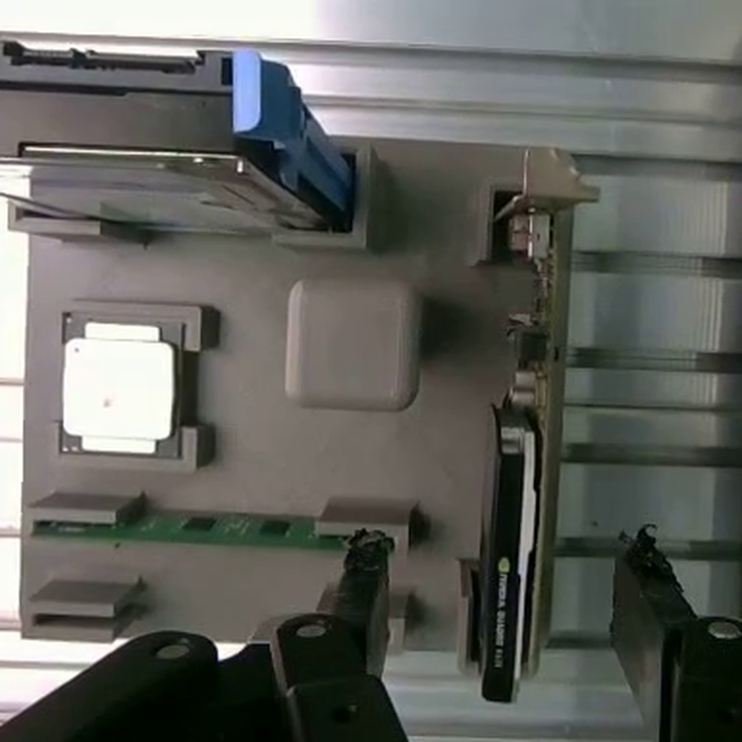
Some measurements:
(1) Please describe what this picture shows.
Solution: A gray board on a ribbed metal surface holds computer parts, including a drive with a blue end, a processor, a green memory module and a graphics card, with black gripper fingers at the lower edge.
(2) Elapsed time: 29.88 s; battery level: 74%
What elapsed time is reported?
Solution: The reported elapsed time is 29.88 s.
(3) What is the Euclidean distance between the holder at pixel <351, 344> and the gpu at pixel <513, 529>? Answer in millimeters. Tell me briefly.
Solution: ~97 millimeters
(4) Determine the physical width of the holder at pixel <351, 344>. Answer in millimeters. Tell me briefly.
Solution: Approximately 29 millimeters.
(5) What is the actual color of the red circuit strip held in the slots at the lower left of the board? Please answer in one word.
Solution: Green
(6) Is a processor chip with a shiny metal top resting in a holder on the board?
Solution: Yes, it is.
